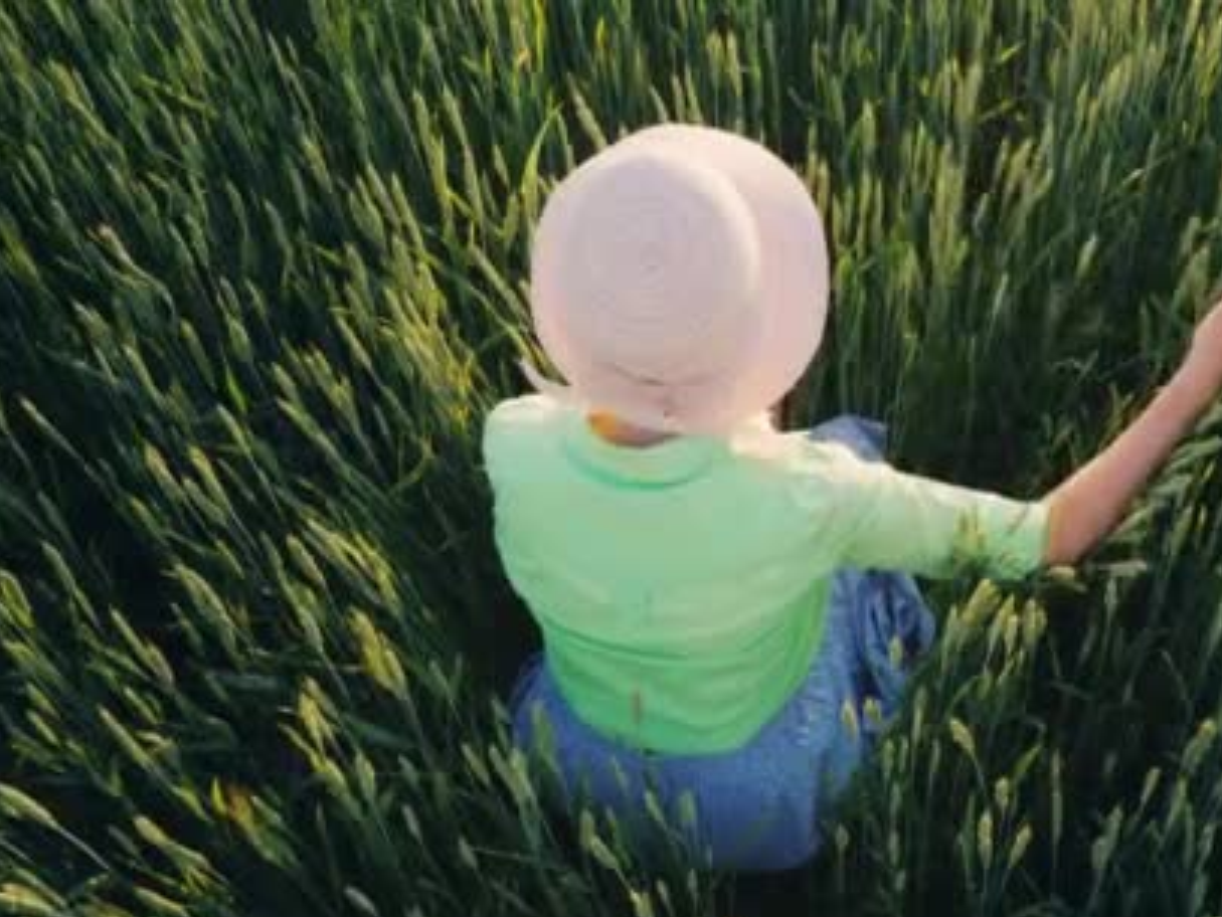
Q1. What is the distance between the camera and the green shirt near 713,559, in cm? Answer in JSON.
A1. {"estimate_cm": 286.1}

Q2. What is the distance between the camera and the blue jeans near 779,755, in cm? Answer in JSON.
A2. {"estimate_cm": 309.4}

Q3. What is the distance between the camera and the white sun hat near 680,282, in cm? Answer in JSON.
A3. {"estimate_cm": 262.0}

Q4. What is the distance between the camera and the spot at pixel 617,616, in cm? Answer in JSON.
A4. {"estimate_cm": 291.5}

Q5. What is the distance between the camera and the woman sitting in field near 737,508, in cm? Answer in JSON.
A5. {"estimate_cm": 285.6}

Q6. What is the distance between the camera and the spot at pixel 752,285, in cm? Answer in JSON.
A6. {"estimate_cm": 267.0}

